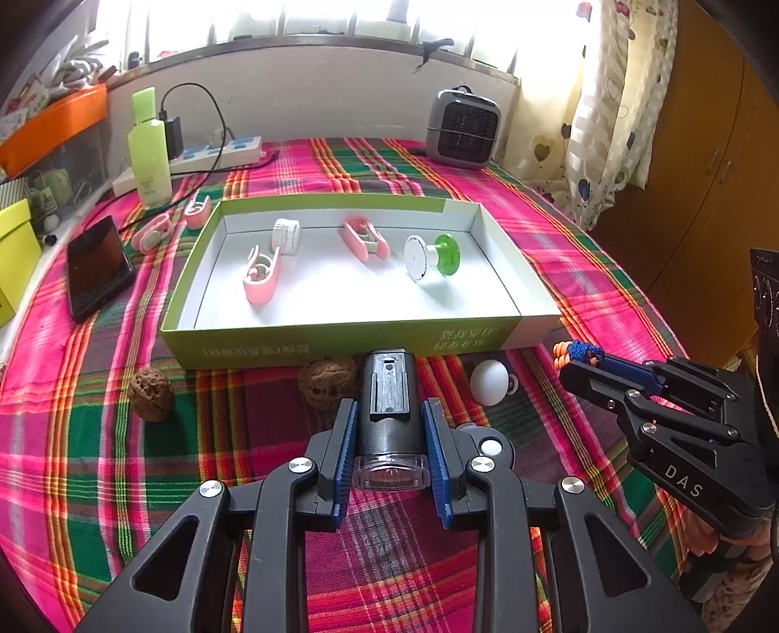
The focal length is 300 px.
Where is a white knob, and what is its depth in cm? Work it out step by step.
Pixel: (490, 382)
Opposite edges: (471, 394), (508, 371)
Size in the image = √((508 − 471)² + (394 − 371)²) = 44 px
Physical size ≈ 2.4 cm
Depth = focal length × physical size ÷ size in the image = 300 × 2.4 ÷ 44 = 16.4 cm
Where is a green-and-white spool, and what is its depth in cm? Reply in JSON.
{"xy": [431, 256], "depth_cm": 20.6}
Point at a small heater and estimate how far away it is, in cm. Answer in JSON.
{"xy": [463, 129], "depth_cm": 38.6}
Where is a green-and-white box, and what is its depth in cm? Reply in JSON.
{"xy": [341, 336], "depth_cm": 15.0}
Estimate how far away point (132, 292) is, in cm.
17.8
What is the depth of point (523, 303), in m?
0.22
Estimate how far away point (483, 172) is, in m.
0.46
